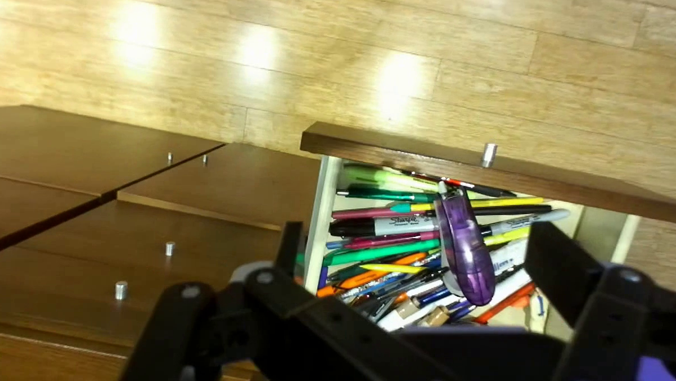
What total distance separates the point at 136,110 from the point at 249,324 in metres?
1.467

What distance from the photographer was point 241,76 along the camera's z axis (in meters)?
1.346

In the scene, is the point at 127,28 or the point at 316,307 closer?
the point at 316,307

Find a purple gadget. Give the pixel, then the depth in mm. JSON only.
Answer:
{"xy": [470, 255], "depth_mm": 407}

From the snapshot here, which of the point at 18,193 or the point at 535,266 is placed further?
the point at 18,193

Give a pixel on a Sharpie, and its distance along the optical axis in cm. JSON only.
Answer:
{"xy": [389, 226], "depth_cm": 45.8}

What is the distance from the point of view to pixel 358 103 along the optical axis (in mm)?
1351

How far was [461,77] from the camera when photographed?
131.7cm

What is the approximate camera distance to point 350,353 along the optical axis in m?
0.081

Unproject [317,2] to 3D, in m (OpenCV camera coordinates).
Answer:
(-0.062, -0.578, 1.278)

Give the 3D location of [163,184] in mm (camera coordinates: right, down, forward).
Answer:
(-350, -12, 832)

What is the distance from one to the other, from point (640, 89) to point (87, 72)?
5.812 ft

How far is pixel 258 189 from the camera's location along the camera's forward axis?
2.984 feet

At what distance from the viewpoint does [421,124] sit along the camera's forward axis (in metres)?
1.358

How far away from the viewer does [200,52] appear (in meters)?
1.334

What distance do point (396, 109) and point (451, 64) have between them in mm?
217

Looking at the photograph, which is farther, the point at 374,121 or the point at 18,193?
the point at 374,121

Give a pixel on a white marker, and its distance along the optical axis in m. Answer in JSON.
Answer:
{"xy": [510, 256], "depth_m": 0.455}

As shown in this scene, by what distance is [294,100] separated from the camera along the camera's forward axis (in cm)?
135.7

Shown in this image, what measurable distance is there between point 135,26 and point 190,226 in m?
0.960
